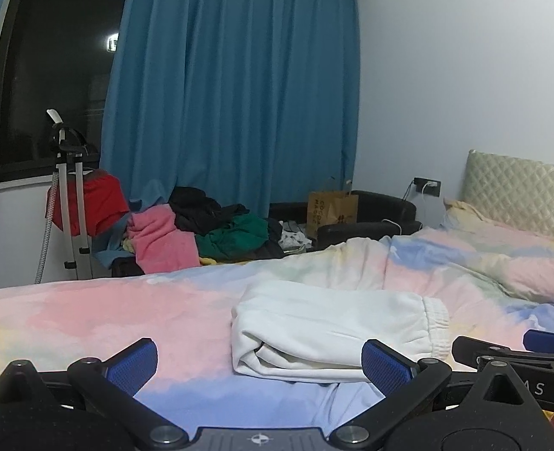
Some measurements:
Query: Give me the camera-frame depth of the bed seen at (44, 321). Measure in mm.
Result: 504
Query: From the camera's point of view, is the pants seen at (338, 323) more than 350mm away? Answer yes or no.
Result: Yes
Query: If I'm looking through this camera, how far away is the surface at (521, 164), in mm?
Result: 1174
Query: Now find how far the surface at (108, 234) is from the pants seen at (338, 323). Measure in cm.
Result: 132.6
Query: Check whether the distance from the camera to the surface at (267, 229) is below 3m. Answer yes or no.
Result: Yes
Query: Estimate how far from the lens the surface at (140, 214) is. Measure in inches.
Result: 58.9
